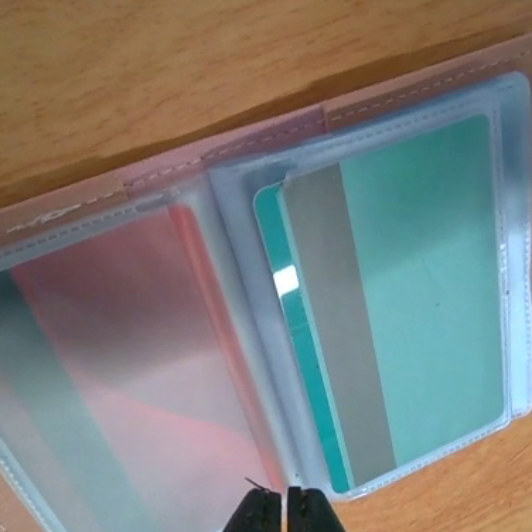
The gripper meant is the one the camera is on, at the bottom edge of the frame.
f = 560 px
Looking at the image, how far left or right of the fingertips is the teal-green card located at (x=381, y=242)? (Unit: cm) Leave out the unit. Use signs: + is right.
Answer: 2.1
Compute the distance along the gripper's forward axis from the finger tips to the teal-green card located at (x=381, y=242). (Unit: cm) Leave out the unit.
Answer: 4.7
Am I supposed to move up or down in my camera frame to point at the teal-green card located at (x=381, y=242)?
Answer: up
